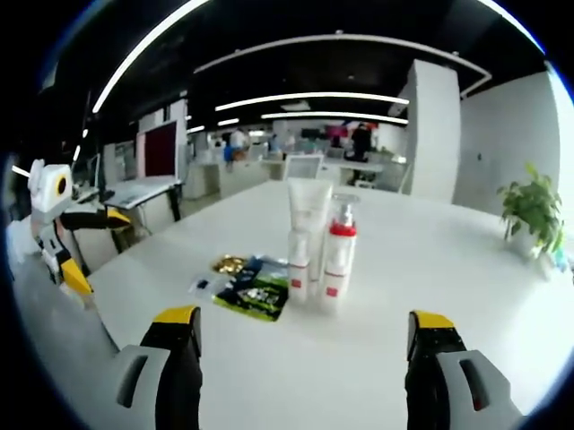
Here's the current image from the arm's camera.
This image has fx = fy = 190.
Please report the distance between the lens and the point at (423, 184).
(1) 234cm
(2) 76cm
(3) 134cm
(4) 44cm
1
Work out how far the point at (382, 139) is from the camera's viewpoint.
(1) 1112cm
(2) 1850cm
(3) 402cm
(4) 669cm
3
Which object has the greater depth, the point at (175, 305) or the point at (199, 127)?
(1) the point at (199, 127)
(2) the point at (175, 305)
1
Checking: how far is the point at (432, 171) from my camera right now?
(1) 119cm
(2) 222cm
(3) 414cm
2
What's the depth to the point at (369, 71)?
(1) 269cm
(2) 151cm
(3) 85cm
1
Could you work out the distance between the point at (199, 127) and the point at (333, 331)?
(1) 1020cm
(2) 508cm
2
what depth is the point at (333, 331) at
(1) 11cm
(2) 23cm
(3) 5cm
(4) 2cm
2
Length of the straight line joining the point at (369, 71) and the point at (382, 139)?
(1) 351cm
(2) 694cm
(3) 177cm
3
